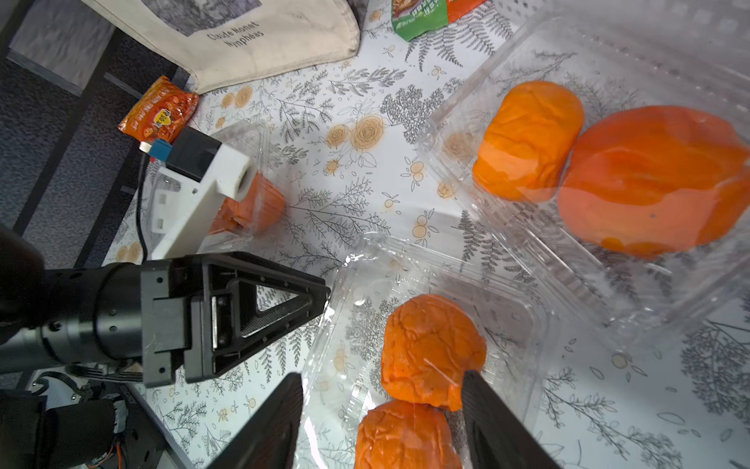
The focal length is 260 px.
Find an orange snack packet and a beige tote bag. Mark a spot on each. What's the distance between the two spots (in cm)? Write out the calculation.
Orange snack packet: at (157, 118), depth ≈ 44.9 cm
Beige tote bag: at (235, 41), depth ≈ 38.4 cm
Offset across the image ≈ 18.6 cm
Depth offset = 44.9 - 38.4 = 6.5 cm
Distance = √(offset across the image² + depth offset²) = √(18.6² + 6.5²) = 19.7 cm
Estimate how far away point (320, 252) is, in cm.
27.8
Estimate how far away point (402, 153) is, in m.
0.27
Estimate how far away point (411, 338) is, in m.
0.16
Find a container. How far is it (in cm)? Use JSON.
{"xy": [389, 271], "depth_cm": 24.0}
